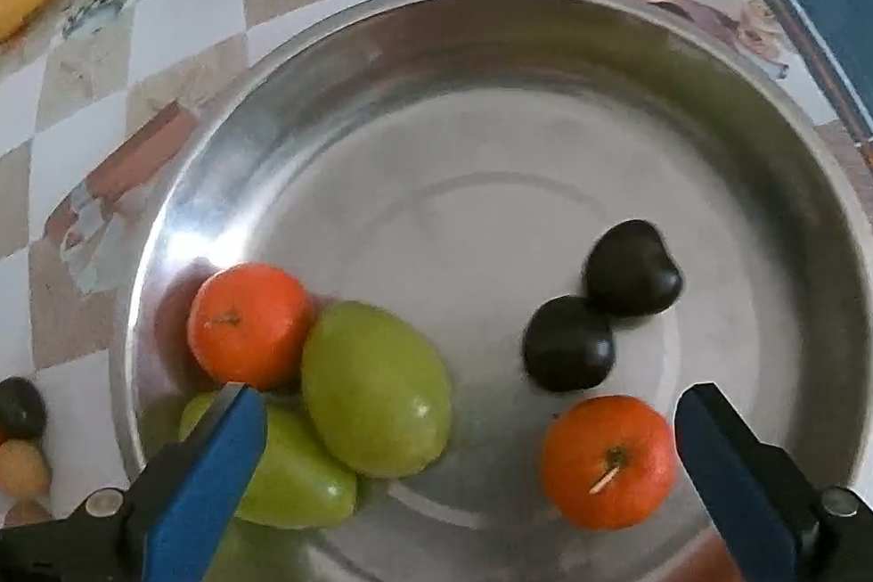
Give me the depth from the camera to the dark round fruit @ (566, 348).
Approximately 13.9 cm.
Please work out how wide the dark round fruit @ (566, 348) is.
Approximately 2.5 cm.
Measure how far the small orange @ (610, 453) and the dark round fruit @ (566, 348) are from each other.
Approximately 3.0 cm.
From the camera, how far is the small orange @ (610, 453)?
Approximately 12.3 cm.
